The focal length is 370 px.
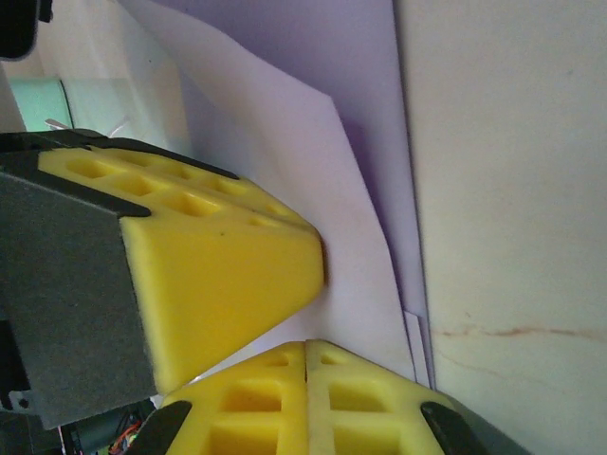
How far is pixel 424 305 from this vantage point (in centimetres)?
6.6

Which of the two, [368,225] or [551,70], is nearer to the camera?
[551,70]

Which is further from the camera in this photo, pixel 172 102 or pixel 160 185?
pixel 172 102

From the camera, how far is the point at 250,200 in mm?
92

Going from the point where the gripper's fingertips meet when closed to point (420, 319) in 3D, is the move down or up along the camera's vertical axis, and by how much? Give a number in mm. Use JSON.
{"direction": "up", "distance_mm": 17}

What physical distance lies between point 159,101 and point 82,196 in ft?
0.354

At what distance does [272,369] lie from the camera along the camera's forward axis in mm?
75

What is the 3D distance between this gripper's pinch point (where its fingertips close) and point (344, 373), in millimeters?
22

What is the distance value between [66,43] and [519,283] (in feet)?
1.281

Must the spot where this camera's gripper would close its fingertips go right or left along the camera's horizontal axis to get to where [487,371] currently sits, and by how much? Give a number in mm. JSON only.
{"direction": "right", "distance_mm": 28}

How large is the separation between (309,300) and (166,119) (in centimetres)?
11.1

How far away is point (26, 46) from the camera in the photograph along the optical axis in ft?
0.329

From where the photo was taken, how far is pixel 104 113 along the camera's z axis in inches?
9.98

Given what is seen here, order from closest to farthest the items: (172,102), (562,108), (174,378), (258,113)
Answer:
(562,108), (174,378), (258,113), (172,102)

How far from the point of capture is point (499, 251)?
0.053 m

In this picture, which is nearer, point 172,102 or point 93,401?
point 93,401

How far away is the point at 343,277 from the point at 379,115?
35 millimetres

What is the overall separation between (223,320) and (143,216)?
0.024 meters

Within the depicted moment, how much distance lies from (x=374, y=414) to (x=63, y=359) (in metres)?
0.059

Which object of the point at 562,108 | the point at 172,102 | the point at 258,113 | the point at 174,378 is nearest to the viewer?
the point at 562,108

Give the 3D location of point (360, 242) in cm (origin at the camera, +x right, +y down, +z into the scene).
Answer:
(1.2, 0.3, 7.5)

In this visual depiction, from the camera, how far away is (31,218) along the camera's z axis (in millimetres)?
64

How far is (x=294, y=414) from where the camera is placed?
6.0 cm

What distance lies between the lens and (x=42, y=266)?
0.219 ft

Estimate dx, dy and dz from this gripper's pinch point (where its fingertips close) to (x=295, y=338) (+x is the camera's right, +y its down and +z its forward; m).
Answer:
(-0.003, -0.002, 0.012)

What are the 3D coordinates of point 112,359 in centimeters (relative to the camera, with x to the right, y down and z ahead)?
(-3.5, 2.4, 6.8)

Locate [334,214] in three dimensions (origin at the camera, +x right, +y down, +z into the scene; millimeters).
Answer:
(7, -3, 79)
